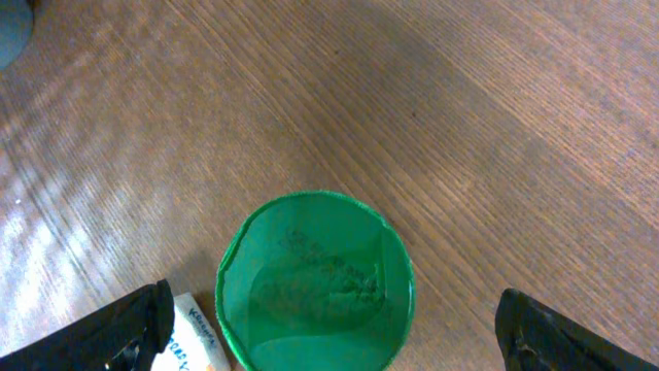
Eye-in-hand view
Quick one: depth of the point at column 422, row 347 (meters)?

I'd estimate 0.175 meters.

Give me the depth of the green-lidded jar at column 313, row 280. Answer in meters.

It's 0.109 meters away.

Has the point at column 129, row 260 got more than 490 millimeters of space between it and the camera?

no

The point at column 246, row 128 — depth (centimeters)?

22.1 centimeters or so.

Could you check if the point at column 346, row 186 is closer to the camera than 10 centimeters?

no

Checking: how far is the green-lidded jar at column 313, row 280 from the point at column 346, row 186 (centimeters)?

Looks like 10.0 centimeters.

